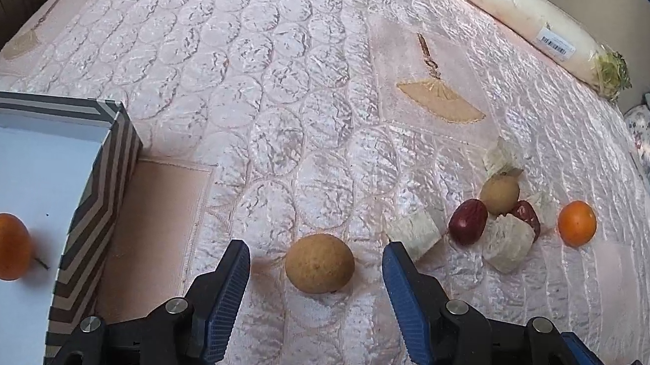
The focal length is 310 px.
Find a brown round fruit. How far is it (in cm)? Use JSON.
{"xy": [319, 264], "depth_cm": 11.4}
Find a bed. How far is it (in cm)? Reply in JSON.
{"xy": [269, 76], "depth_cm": 18.5}
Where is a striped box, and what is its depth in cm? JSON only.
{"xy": [91, 209], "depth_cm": 9.9}
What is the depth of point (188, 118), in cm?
16.0
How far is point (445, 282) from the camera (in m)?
0.14
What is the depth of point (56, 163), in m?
0.13
